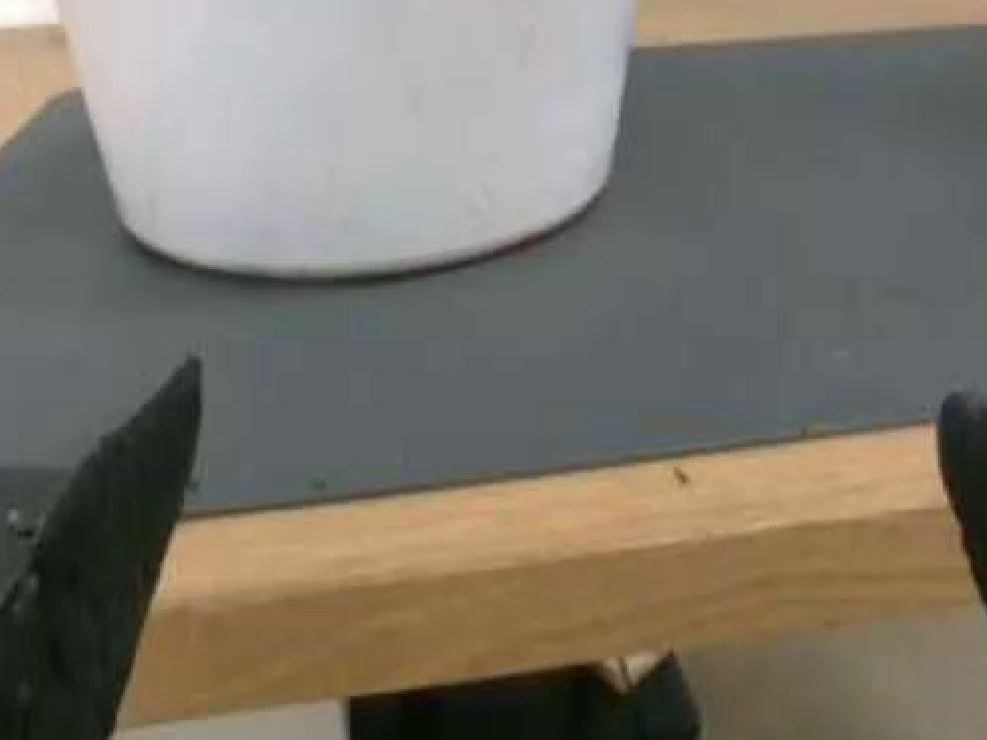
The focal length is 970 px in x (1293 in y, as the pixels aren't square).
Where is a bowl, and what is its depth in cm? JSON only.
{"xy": [347, 46], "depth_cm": 27.8}
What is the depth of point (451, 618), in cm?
20.6
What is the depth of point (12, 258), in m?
0.343
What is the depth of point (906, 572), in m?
0.216
